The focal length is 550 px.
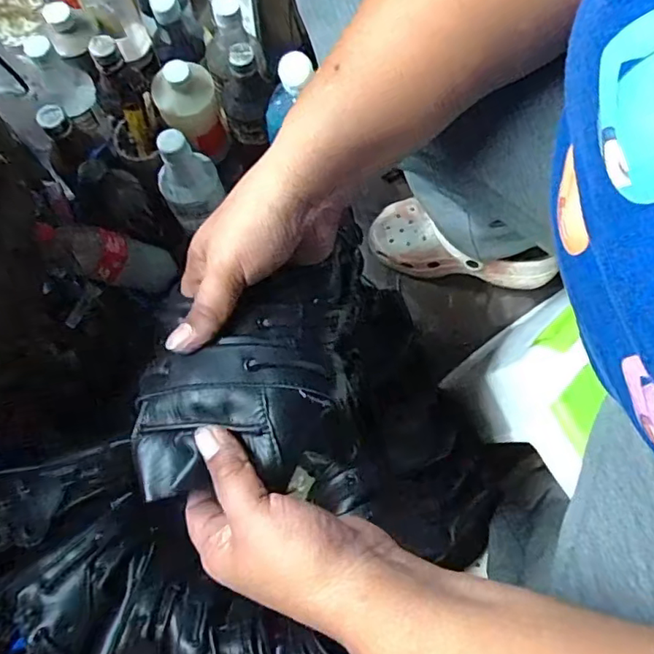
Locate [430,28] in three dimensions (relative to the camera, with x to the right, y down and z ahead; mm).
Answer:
(49, -141, 259)

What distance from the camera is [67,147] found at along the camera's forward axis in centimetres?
60.9

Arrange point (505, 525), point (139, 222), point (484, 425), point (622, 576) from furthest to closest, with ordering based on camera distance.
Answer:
point (139, 222) → point (484, 425) → point (505, 525) → point (622, 576)

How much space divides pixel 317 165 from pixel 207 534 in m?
0.197

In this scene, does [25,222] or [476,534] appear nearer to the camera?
[476,534]

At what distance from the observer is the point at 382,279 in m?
0.740

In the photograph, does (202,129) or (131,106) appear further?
(202,129)

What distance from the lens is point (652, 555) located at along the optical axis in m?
0.285

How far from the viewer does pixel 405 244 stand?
0.689 metres

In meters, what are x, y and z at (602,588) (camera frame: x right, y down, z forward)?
(0.145, 0.138, 0.288)

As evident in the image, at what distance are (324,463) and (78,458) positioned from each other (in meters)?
0.247

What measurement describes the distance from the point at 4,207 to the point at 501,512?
588mm

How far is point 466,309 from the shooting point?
2.412 ft

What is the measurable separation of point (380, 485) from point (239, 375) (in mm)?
272

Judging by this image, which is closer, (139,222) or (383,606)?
(383,606)

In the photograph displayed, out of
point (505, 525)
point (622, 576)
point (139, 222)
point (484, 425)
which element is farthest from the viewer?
point (139, 222)

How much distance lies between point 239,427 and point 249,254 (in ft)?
0.300

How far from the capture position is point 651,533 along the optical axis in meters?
0.293

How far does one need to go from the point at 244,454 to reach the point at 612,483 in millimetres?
220

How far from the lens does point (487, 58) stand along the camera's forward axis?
27.1 cm

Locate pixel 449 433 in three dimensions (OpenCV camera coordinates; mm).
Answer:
(124, 107, 551)

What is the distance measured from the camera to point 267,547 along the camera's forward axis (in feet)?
0.794

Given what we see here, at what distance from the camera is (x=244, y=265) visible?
290 millimetres
